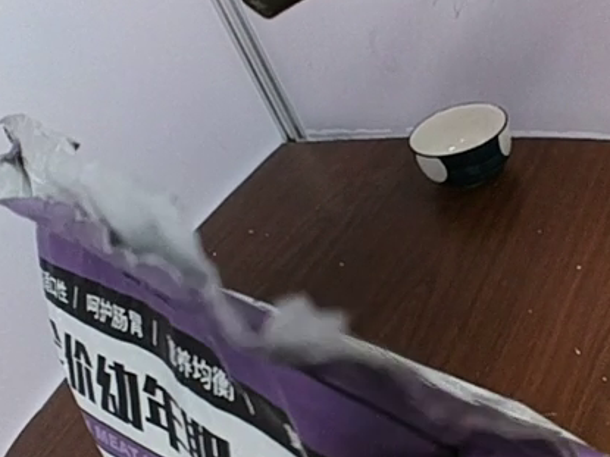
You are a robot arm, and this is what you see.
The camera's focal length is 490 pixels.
### quick q: pixel x=196, y=227 under 200 centimetres from the cam? (Y/N)
Y.

### Which is more close to camera, pixel x=531, y=351 or pixel x=531, y=110?
Pixel x=531, y=351.

### Compute the depth of pixel x=591, y=396 in camera coordinates. [centimetres]
28.3 centimetres.

### I want the one farther from the camera, pixel x=74, y=34 or pixel x=160, y=379.
Pixel x=74, y=34.

### camera to pixel x=300, y=118 distance pls
[centimetres]
89.4 centimetres.

### Estimate, in the real 3D scene, the distance from pixel x=531, y=351 to pixel x=591, y=396. [centimetres]
6.2 centimetres.

### need distance pixel x=531, y=110 to pixel x=196, y=227
[centimetres]
53.8 centimetres.

